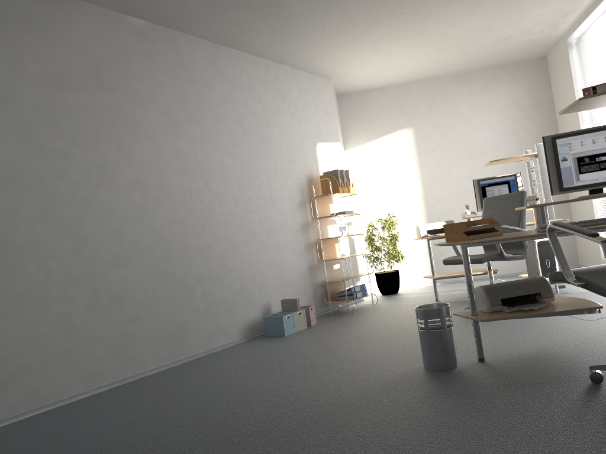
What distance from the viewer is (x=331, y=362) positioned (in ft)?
12.1

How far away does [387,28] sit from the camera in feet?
18.3

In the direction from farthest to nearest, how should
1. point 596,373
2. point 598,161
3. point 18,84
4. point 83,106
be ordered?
point 83,106, point 18,84, point 598,161, point 596,373

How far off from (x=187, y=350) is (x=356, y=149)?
4349mm

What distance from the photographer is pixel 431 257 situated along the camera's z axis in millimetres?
5925

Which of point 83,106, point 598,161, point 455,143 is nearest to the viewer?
point 598,161

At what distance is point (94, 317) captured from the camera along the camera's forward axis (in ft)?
12.7

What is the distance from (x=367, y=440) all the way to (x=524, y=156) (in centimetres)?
442

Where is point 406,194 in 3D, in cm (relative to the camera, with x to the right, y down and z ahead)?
(152, -48, 768)

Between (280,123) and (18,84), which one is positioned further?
(280,123)

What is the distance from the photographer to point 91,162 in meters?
4.01

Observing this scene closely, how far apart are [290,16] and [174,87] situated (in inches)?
50.3

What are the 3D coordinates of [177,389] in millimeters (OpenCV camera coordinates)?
(-845, 1096, 3542)

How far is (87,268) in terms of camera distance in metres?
3.86

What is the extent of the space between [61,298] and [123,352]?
0.65 m

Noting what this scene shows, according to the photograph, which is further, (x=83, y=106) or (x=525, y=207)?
(x=83, y=106)

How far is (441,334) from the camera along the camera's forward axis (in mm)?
3081

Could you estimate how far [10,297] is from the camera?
11.2ft

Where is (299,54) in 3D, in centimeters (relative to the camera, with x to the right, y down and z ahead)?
(-4, -196, 595)

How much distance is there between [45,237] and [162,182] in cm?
115

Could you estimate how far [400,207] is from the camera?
769 centimetres

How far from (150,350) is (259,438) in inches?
81.9

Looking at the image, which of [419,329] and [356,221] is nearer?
[419,329]
